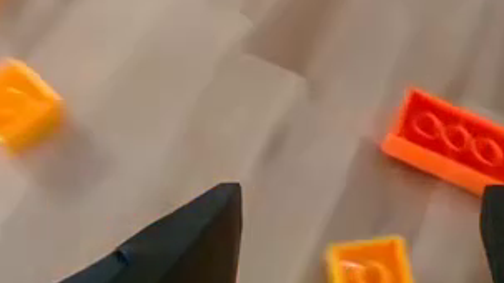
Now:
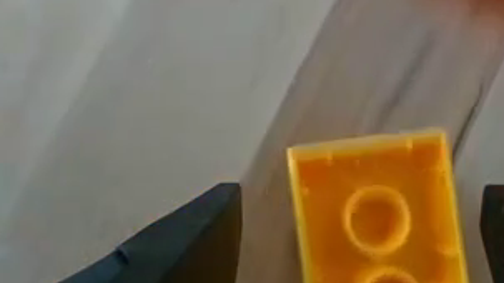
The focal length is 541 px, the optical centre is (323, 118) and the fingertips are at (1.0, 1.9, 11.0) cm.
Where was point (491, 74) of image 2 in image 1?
[422, 216]
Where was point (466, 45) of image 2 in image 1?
[408, 202]
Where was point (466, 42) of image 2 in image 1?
[408, 200]
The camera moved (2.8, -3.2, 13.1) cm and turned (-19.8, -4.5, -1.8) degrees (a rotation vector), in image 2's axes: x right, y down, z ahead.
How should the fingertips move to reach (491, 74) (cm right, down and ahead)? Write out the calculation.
Same point in image 1: (422, 216)
Lens distortion: small
Without the rotation = (422, 216) rotated by (19.8, 4.5, 1.8) degrees = (466, 31)
Disparity in y = 31 - 74 = -43 px
Pixels from centre = 31 - 118 = -87 px
Depth = (focal length * move down - pixels from centre * move ahead) / disparity = (541 * (-3.2) - (-87) * 13.1) / (-43) = (-1731.2 - (-1139.7)) / (-43) = -591.5 / (-43) = 13.8 cm
Right of the camera = (x - centre x) * depth / focal length = (491 - 323) * 13.8 / 541 = 4.3 cm
Down from the camera = (y - centre y) * depth / focal length = (74 - 118) * 13.8 / 541 = -1.1 cm
Offset = (right, down, depth) - fingertips = (4.3, -1.1, 13.8) - (1.0, 1.9, 11.0) = (3.3, -3.0, 2.8) cm
Between the fingers? no
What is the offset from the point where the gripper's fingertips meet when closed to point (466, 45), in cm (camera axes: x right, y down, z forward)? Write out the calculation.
Same point in image 1: (408, 202)
Lens distortion: small
Without the rotation = (408, 202) rotated by (19.8, 4.5, 1.8) degrees = (453, 16)
Disparity in y = 16 - 45 = -29 px
Pixels from centre = 16 - 118 = -102 px
Depth = (focal length * move down - pixels from centre * move ahead) / disparity = (541 * (-3.2) - (-102) * 13.1) / (-29) = (-1731.2 - (-1336.2)) / (-29) = -395 / (-29) = 13.6 cm
Right of the camera = (x - centre x) * depth / focal length = (466 - 323) * 13.6 / 541 = 3.6 cm
Down from the camera = (y - centre y) * depth / focal length = (45 - 118) * 13.6 / 541 = -1.8 cm
Offset = (right, down, depth) - fingertips = (3.6, -1.8, 13.6) - (1.0, 1.9, 11.0) = (2.6, -3.7, 2.6) cm
Between the fingers? no
